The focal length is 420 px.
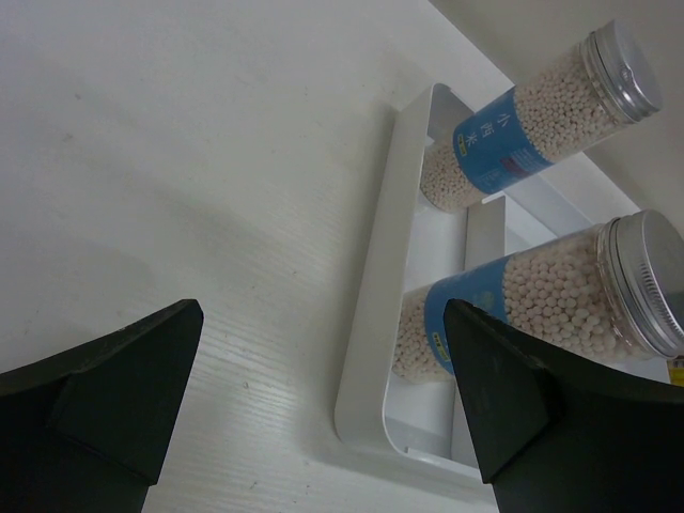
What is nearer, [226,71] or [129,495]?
[129,495]

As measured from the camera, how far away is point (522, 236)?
397mm

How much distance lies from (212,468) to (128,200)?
131mm

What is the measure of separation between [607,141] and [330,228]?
0.53m

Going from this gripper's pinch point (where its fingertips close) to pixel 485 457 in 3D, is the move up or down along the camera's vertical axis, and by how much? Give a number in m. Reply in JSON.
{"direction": "down", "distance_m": 0.036}

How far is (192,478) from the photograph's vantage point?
179 millimetres

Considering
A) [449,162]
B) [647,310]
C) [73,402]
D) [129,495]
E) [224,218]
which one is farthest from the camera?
[449,162]

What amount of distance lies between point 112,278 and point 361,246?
15.0 centimetres

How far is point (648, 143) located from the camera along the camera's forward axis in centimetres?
57.2

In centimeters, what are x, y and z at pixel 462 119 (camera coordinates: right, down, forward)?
(10.4, -11.6, 33.7)

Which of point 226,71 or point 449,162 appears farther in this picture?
point 449,162

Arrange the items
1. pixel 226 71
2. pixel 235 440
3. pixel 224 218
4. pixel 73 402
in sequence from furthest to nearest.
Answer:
pixel 226 71 > pixel 224 218 > pixel 235 440 > pixel 73 402

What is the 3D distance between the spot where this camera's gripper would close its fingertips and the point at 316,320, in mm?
92

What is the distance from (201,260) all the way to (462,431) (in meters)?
0.19

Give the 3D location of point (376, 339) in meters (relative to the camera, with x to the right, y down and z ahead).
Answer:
(0.023, 0.041, 0.222)

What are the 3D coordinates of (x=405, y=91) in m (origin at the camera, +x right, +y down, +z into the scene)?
(0.063, -0.151, 0.365)

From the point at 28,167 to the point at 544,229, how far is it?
429 millimetres

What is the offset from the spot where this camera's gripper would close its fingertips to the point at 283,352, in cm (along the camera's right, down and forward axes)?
(-2.2, 3.1, 7.2)

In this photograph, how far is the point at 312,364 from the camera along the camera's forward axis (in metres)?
0.23

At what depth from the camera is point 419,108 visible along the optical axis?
0.31 meters

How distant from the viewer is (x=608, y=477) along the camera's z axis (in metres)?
0.06

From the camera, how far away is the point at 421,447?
0.825 feet

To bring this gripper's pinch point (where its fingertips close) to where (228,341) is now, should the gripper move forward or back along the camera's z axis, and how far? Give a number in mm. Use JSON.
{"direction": "forward", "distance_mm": 57}

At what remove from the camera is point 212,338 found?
0.664 feet

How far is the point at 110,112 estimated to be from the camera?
0.21m

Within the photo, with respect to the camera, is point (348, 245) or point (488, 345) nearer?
point (488, 345)

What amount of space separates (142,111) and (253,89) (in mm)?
76
